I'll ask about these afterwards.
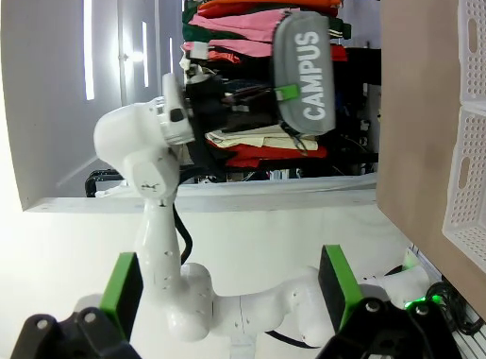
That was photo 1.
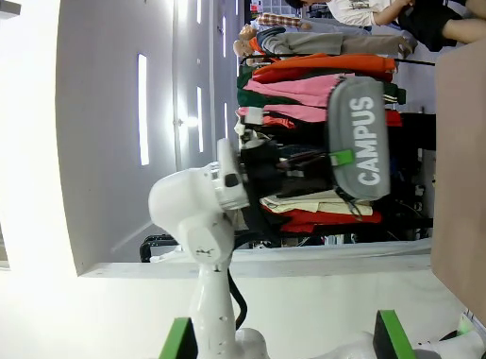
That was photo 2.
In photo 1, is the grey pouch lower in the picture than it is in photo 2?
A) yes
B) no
B
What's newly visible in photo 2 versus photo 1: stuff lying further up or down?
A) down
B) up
B
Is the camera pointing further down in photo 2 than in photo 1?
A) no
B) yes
A
